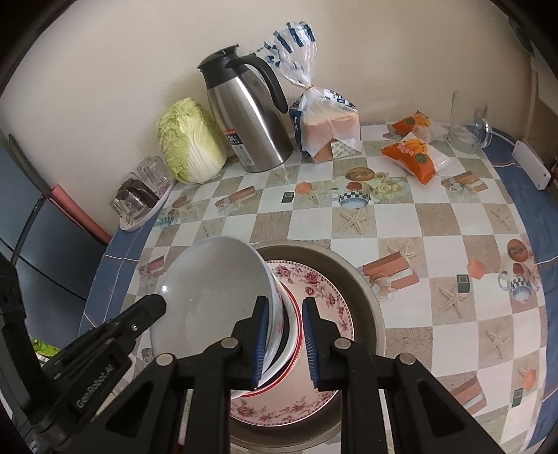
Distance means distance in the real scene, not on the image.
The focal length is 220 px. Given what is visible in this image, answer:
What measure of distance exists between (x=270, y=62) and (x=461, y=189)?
39.0 centimetres

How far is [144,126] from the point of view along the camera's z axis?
0.501 m

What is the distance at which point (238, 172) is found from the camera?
1.570 ft

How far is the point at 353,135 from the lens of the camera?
33.4 cm

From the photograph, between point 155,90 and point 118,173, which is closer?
point 155,90

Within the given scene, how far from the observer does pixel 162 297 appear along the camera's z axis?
5.91 inches

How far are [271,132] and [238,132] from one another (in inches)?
2.60

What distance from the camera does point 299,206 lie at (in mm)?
351

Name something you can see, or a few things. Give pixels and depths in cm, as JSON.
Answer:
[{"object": "round metal basin", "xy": [366, 297], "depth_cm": 18.2}, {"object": "floral plate", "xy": [314, 283], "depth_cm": 22.3}]

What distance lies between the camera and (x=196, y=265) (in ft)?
0.509

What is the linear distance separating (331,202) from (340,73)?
0.309 m

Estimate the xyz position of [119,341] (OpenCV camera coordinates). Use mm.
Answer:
(-94, 54, 87)

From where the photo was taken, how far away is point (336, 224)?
31.0cm

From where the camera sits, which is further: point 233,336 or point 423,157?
point 423,157

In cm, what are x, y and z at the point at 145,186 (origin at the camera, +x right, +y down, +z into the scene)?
(-37.8, -16.4, 48.3)

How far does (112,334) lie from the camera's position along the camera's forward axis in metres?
0.092

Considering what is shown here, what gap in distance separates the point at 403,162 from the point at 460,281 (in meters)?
0.217

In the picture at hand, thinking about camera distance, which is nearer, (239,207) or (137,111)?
(239,207)
